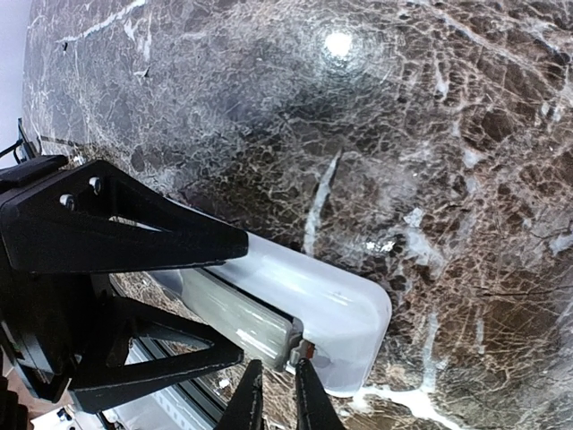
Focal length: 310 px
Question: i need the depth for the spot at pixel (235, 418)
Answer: approximately 0.060 m

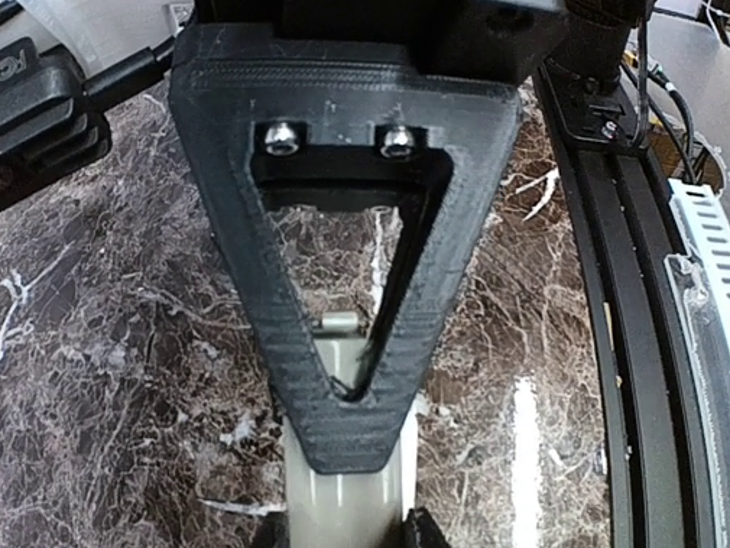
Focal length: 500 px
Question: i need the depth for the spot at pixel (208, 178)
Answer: approximately 0.082 m

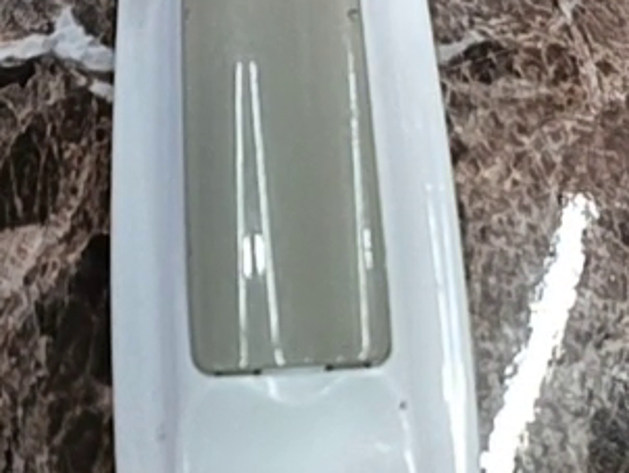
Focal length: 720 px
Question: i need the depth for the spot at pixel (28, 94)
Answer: approximately 0.117 m

